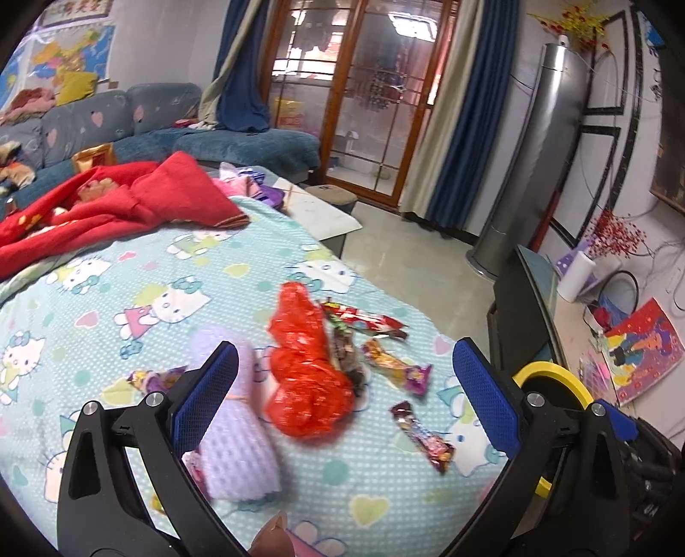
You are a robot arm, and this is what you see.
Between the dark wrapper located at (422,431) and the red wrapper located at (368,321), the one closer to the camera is the dark wrapper.
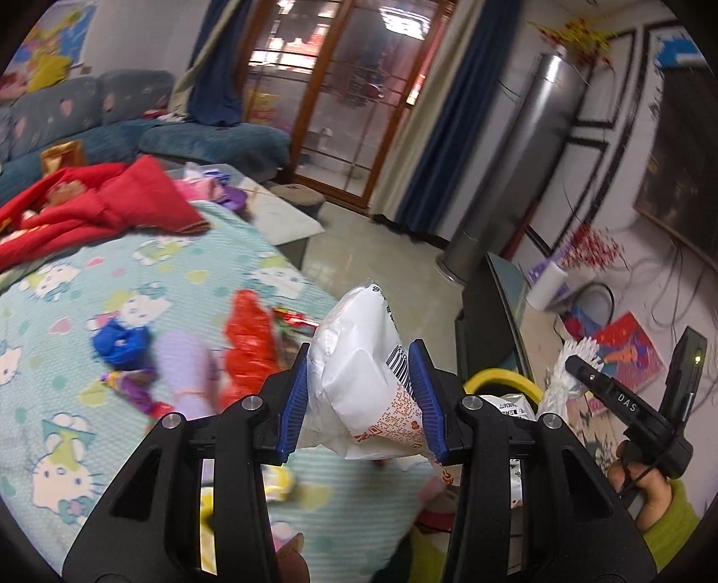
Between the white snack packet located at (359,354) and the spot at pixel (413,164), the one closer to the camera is the white snack packet located at (359,354).
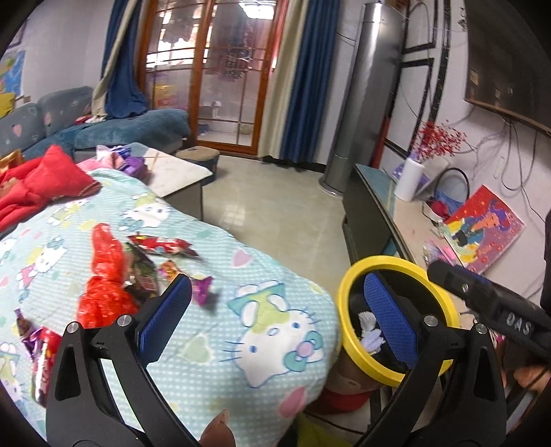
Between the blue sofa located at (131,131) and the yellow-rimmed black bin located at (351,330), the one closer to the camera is the yellow-rimmed black bin.
